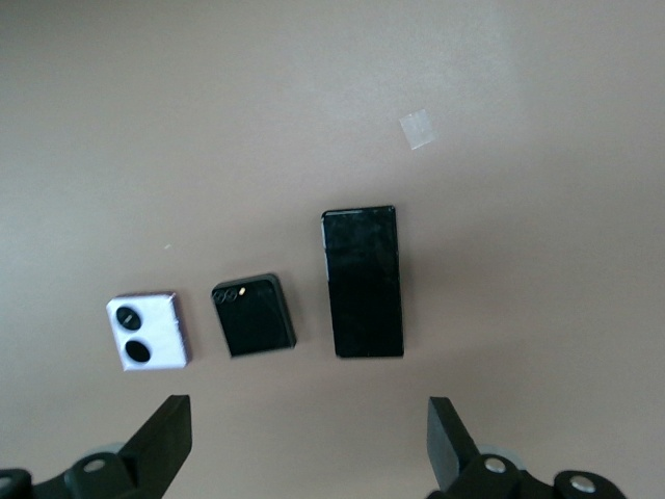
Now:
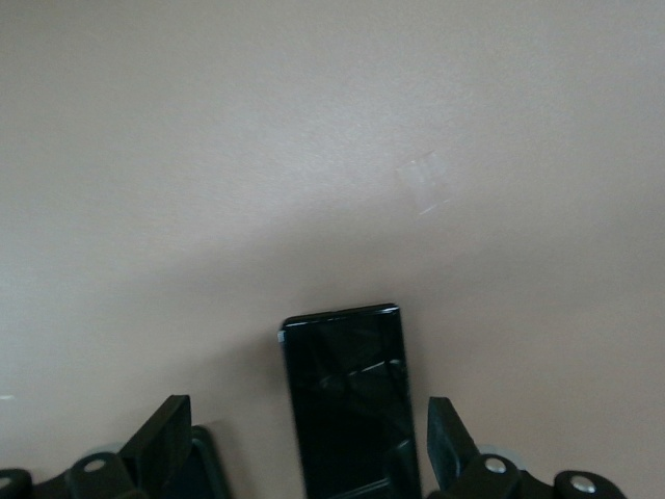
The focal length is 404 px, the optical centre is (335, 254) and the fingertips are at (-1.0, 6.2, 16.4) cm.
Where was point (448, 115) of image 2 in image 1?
[434, 84]
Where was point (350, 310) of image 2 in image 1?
[364, 207]
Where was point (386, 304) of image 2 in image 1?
[387, 205]
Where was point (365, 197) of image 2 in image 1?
[378, 137]
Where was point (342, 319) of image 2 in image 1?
[359, 212]
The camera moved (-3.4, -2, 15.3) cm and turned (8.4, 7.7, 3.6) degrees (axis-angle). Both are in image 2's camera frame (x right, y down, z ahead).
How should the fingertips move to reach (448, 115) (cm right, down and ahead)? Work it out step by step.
In image 1: (434, 84)
Lens distortion: small
With the camera's turn undone = (434, 84) rotated by (-8.4, -7.7, -3.6) degrees = (366, 149)
Parallax in x = 366 - 448 = -82 px
Pixels from centre = 366 - 335 = 31 px
Depth = (focal length * move right - pixels from centre * move ahead) / parallax = (404 * (-3.4) - 31 * 15.3) / (-82) = (-1373.6 - 474.3) / (-82) = -1847.9 / (-82) = 22.5 cm
Right of the camera = (x - centre x) * depth / focal length = (448 - 335) * 22.5 / 404 = 6.3 cm
Down from the camera = (y - centre y) * depth / focal length = (115 - 254) * 22.5 / 404 = -7.7 cm
Offset = (right, down, depth) - fingertips = (6.3, -7.7, 22.5) - (-1.0, 6.2, 16.4) = (7.3, -13.9, 6.1) cm
Between the fingers? no
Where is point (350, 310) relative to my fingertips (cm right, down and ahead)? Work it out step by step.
In image 1: (364, 207)
Lens distortion: small
With the camera's turn undone = (364, 207) rotated by (-8.4, -7.7, -3.6) degrees = (308, 266)
Parallax in y = 266 - 310 = -44 px
Pixels from centre = 266 - 254 = 12 px
Depth = (focal length * move down - pixels from centre * move ahead) / parallax = (404 * (-2) - 12 * 15.3) / (-44) = (-808 - 183.6) / (-44) = -991.6 / (-44) = 22.5 cm
Right of the camera = (x - centre x) * depth / focal length = (350 - 335) * 22.5 / 404 = 0.8 cm
Down from the camera = (y - centre y) * depth / focal length = (310 - 254) * 22.5 / 404 = 3.1 cm
Offset = (right, down, depth) - fingertips = (0.8, 3.1, 22.5) - (-1.0, 6.2, 16.4) = (1.8, -3.1, 6.1) cm
Between the fingers? no
